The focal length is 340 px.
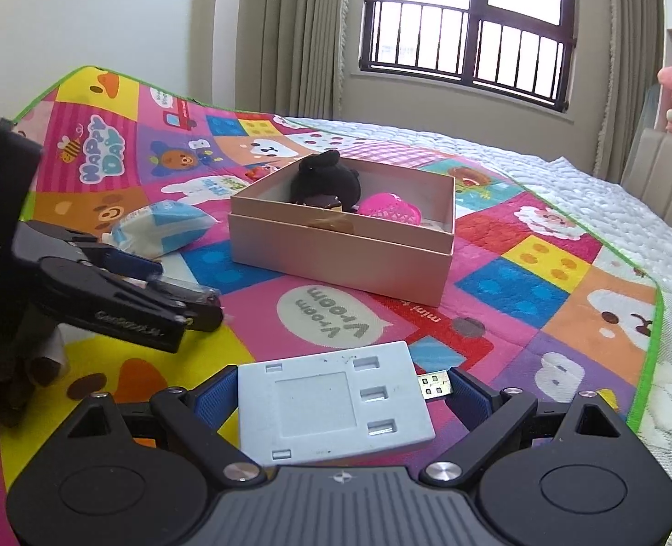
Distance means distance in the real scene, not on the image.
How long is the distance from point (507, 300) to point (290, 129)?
31.04 inches

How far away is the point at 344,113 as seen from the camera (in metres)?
2.058

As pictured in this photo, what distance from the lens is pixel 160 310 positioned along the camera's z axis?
16.5 cm

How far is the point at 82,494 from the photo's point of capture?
38mm

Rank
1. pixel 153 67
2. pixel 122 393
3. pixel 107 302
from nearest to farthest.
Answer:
pixel 107 302 < pixel 122 393 < pixel 153 67

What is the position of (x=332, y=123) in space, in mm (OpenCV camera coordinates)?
(-16, -596, 1276)

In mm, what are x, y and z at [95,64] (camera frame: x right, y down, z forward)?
(-870, -768, 841)

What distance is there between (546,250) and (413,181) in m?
0.193

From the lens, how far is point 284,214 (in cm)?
28.3

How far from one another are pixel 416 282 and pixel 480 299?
69 mm

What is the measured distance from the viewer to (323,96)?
1.924m

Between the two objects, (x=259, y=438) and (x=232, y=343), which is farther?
(x=232, y=343)

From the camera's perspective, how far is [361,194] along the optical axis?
0.435m

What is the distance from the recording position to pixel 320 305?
0.270 m

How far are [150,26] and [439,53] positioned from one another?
1654 millimetres

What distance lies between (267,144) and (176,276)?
0.570m

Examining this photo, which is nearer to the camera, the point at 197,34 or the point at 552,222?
the point at 552,222

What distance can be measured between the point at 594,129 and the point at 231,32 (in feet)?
7.240

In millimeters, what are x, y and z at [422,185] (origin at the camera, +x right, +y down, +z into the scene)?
(109, -111, 414)

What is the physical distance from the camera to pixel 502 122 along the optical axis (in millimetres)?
1827

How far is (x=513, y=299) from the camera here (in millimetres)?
291

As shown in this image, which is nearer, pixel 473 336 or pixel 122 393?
pixel 122 393

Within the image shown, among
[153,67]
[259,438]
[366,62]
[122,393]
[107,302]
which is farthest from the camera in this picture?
[366,62]
